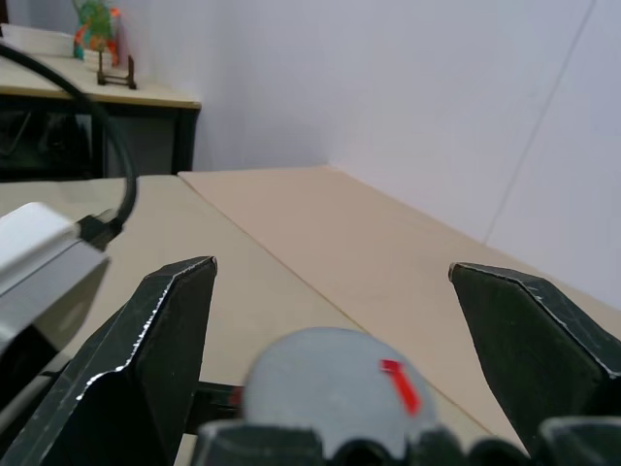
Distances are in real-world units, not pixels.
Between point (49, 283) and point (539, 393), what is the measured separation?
117 millimetres

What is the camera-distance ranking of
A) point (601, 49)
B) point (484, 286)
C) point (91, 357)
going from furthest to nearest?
point (601, 49) > point (484, 286) > point (91, 357)

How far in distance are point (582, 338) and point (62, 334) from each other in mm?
137

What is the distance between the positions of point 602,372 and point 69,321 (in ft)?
0.444

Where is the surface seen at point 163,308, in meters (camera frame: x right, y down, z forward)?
(-0.025, 0.013, 0.067)

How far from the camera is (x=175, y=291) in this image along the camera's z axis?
0.236ft

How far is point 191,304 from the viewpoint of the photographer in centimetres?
8.0

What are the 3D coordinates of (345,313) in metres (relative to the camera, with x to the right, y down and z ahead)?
(0.041, 0.085, 0.401)

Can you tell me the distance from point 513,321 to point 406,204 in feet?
2.368

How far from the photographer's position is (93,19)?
4.268ft

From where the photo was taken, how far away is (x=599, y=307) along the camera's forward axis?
0.532 meters

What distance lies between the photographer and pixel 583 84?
1.762ft

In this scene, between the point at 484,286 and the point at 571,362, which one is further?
the point at 484,286

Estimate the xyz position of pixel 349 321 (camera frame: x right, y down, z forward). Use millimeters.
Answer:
(44, 91, 389)

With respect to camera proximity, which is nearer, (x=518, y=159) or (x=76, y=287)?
(x=76, y=287)

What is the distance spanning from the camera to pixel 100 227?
13.4 centimetres

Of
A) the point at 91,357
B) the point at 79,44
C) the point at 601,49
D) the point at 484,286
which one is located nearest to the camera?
the point at 91,357

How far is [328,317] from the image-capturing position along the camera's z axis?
0.387m

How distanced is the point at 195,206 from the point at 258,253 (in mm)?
150

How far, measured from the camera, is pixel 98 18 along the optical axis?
1.307 m

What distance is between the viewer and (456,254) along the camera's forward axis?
0.611 metres

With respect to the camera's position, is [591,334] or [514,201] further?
[514,201]
